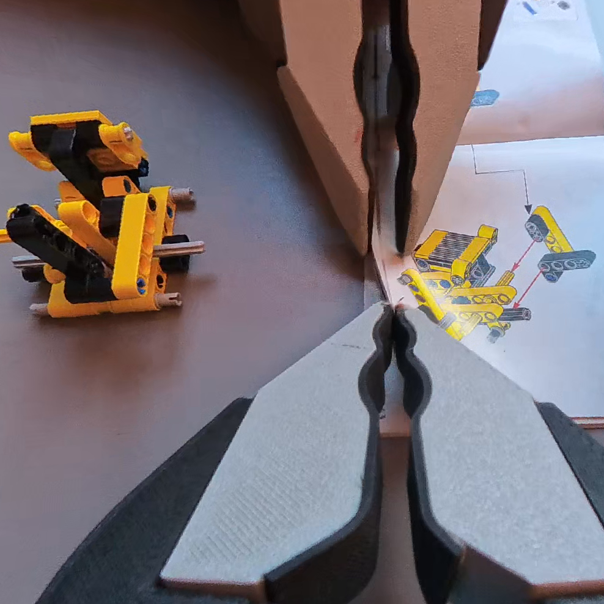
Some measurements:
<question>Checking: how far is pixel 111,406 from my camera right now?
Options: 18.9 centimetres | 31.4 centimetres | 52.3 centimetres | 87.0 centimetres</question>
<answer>18.9 centimetres</answer>
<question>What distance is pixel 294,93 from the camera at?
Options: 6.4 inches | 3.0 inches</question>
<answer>6.4 inches</answer>
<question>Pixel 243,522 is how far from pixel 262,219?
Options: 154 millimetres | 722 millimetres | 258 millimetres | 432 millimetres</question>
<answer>154 millimetres</answer>
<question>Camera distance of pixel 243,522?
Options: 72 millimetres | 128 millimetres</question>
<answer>72 millimetres</answer>
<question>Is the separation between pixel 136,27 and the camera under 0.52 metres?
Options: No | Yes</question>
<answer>Yes</answer>
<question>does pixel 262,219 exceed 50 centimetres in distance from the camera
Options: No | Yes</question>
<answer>No</answer>
